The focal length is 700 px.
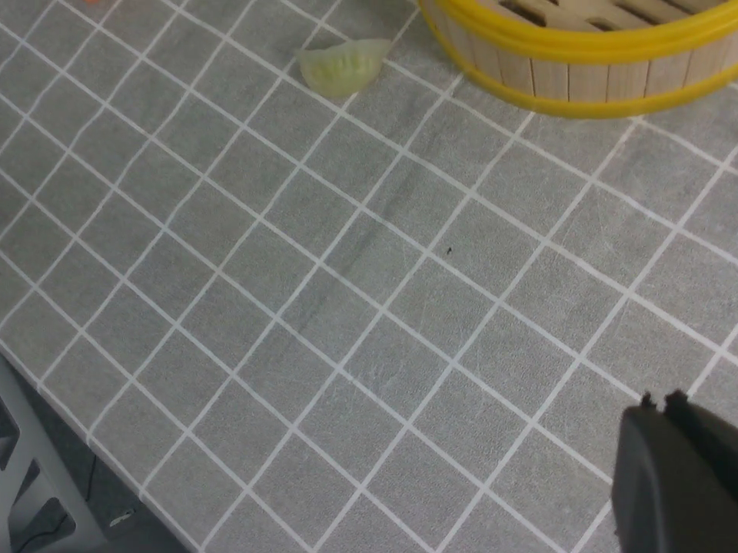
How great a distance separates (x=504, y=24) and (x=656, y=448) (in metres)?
0.267

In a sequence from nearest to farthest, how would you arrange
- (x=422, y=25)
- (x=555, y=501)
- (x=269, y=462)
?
(x=555, y=501)
(x=269, y=462)
(x=422, y=25)

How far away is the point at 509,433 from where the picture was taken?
0.336m

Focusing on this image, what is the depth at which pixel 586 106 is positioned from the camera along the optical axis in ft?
1.171

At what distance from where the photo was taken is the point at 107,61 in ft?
1.569

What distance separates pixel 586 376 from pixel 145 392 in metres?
0.242

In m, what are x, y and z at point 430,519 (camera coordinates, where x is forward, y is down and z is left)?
(0.336, 0.118, -0.030)

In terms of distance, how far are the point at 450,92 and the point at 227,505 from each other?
25.7 centimetres

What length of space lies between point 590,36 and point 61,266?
0.334 meters

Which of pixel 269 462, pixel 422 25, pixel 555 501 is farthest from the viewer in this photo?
pixel 422 25

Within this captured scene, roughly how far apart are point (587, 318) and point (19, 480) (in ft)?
1.433

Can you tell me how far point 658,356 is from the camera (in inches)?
12.86

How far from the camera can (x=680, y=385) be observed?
12.62 inches

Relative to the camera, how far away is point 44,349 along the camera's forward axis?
429 millimetres

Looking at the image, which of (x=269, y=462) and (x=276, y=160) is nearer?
(x=269, y=462)

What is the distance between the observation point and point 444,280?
367mm

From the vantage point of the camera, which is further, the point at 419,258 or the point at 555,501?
the point at 419,258

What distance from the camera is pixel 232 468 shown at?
0.373 m

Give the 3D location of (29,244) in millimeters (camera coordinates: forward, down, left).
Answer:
(455, -20, 217)

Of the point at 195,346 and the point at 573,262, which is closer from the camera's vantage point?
the point at 573,262

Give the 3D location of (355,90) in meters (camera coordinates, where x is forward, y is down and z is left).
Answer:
(0.409, -0.109, 0.008)

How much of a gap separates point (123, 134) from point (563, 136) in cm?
27.6

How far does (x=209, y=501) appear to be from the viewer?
1.218ft
